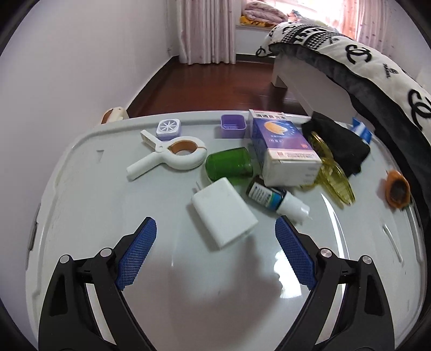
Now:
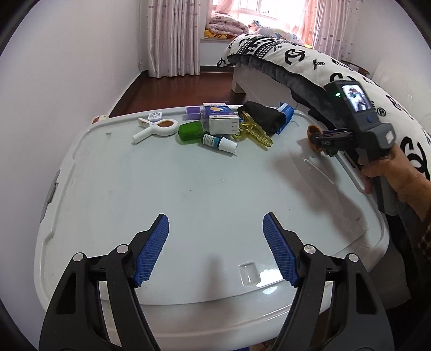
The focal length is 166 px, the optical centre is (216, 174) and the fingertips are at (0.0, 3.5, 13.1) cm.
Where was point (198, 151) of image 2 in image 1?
[238, 209]
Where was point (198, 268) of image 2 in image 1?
out of view
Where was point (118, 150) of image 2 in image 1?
[110, 184]
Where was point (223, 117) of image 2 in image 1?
[294, 157]
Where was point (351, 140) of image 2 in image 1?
out of view
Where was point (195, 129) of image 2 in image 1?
[236, 162]
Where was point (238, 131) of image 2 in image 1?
[313, 182]
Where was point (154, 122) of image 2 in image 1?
[164, 142]
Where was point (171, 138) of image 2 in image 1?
[191, 175]
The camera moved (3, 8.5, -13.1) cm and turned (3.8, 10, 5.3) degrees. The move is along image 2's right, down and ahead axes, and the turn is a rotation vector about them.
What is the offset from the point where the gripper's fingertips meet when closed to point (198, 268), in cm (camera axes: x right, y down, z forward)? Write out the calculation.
In image 1: out of view, so can't triangulate
Depth ≈ 16.2 cm
Right of the camera ≈ -2.1 cm
Down from the camera ≈ 10.4 cm
From the fingertips = (right, down, depth) − fingertips = (-2.1, 10.4, 16.2) − (0.0, 3.5, 13.1) = (-2.1, 6.9, 3.1) cm
Between the fingers? no
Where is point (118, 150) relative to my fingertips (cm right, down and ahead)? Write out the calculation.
In image 1: (110, 184)
Lens distortion: too large to triangulate
Depth ≈ 27.2 cm
Right of the camera ≈ -18.7 cm
Down from the camera ≈ -4.6 cm
From the fingertips = (right, down, depth) − fingertips = (-18.7, -4.6, 27.2) − (0.0, 3.5, 13.1) = (-18.7, -8.1, 14.1) cm
Between the fingers? no
